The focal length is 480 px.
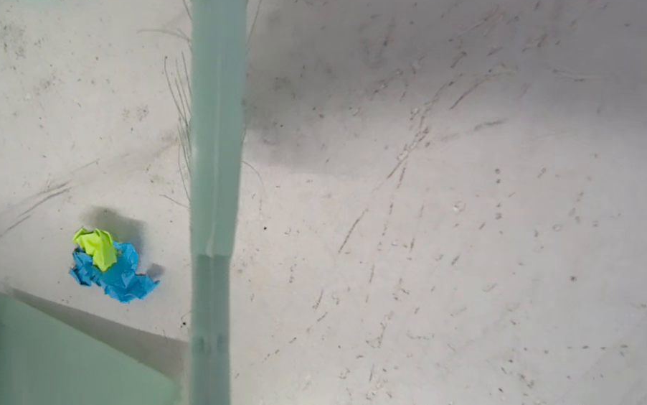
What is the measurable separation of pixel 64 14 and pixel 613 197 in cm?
26.6

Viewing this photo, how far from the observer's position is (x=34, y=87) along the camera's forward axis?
248 mm

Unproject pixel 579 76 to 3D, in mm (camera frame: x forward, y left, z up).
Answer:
(214, -92, 44)

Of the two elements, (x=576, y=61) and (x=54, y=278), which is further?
(x=54, y=278)

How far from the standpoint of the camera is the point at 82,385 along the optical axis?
0.812ft

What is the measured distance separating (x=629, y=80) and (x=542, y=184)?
0.044 metres

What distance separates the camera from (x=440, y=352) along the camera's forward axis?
224 millimetres

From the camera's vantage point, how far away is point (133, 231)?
243 millimetres

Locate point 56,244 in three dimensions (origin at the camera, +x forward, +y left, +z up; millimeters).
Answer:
(250, 153, -22)

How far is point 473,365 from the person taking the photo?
0.223 meters

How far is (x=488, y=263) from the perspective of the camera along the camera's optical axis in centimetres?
22.1

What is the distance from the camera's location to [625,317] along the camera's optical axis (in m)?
0.215

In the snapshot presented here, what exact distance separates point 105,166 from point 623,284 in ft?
0.762

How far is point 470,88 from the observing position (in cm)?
21.9

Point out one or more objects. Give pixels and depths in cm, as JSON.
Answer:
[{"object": "paper scraps", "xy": [117, 270], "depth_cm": 23.3}]

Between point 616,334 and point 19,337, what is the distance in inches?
11.45

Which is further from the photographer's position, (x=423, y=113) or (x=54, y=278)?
(x=54, y=278)
